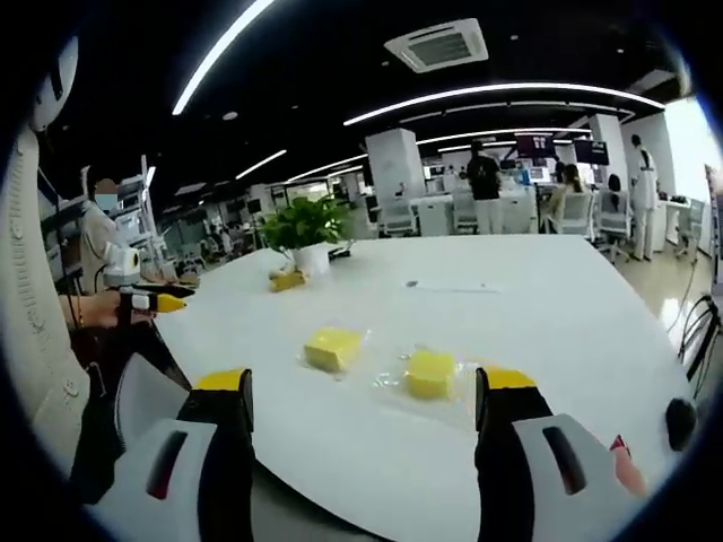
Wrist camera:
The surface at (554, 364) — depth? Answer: About 10.6 inches
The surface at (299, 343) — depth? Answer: About 20.0 inches
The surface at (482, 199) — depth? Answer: About 101.2 inches
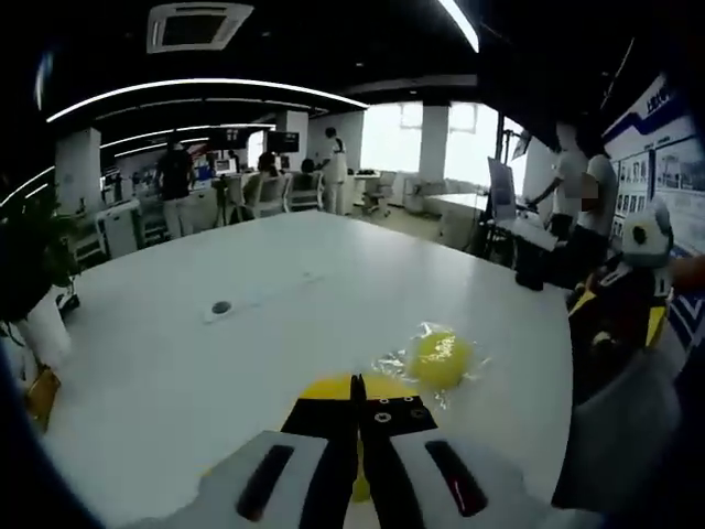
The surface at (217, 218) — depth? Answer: About 105.4 inches
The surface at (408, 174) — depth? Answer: About 192.4 inches
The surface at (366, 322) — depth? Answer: About 15.4 inches
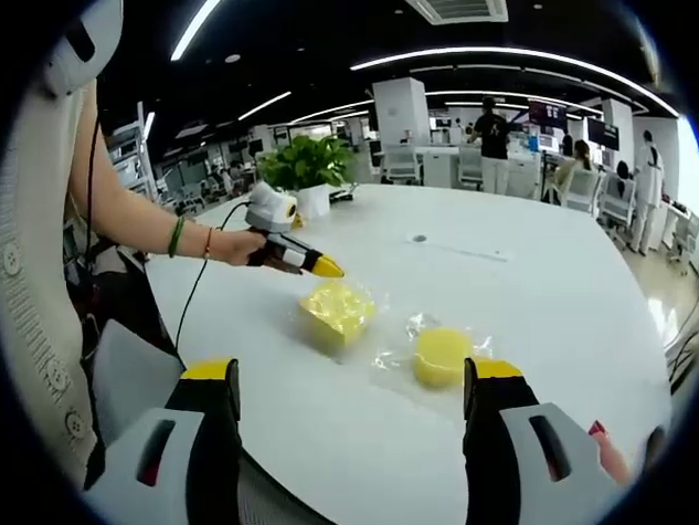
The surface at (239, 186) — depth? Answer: About 203.4 inches
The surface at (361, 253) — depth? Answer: About 23.0 inches
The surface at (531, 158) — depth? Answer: About 82.6 inches
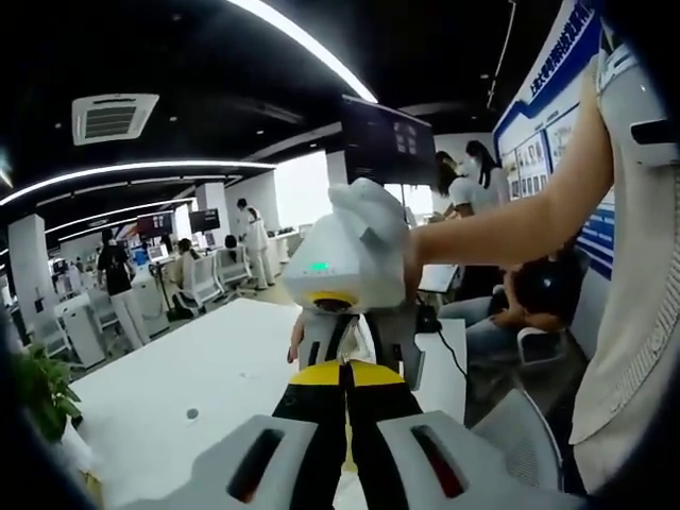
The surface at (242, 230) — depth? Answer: About 136.4 inches
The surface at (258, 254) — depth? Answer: About 139.1 inches
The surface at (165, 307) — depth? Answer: About 103.7 inches
